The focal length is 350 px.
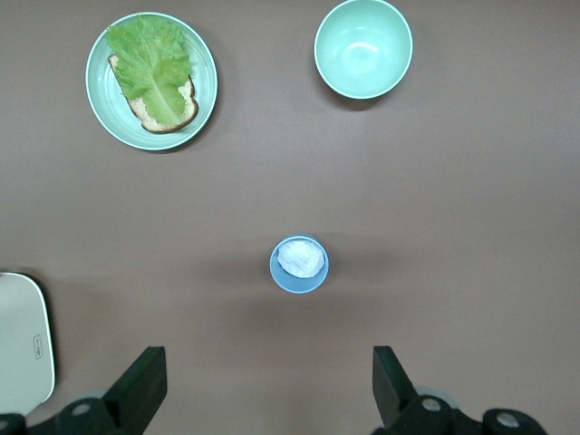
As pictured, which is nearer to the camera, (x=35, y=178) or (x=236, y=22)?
(x=236, y=22)

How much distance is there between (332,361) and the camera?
59.5 centimetres

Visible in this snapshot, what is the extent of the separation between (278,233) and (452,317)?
1.051ft

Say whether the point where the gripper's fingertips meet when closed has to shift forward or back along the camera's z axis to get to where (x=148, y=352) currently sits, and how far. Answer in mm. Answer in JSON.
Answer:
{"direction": "back", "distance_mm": 24}

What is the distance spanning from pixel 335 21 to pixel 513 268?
1.553 feet

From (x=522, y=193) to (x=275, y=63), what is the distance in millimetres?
438

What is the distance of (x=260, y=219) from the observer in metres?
0.568

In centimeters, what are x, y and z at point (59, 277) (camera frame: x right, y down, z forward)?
(-39.5, 9.5, 58.9)

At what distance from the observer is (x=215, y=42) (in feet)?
1.759

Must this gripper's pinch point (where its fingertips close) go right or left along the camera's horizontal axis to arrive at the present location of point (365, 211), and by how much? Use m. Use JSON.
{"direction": "right", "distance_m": 0.127}

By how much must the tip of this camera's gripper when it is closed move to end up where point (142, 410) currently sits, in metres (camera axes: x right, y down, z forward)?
(-0.044, 0.007, -0.037)

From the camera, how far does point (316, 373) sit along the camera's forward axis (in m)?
0.598

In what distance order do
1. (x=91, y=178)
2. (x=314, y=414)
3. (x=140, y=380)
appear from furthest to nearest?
(x=314, y=414) → (x=91, y=178) → (x=140, y=380)

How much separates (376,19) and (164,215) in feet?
1.434

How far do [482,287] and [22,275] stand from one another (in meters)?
0.756

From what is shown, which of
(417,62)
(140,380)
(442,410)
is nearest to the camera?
(442,410)

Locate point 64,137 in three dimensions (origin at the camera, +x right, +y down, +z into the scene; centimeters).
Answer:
(-36.7, -13.5, 56.0)

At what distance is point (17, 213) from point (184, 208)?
0.920ft

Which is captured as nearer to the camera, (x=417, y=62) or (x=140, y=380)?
(x=140, y=380)

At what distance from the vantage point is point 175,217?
571 mm

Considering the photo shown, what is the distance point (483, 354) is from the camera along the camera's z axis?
58.6 cm

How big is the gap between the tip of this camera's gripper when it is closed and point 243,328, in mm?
450

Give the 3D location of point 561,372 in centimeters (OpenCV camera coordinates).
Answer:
(45.1, 25.5, 58.6)

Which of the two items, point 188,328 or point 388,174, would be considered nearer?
point 388,174

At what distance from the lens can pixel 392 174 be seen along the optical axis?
553 millimetres

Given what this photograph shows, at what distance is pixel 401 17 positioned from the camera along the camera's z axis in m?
0.475

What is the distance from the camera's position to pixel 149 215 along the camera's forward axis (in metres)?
0.572
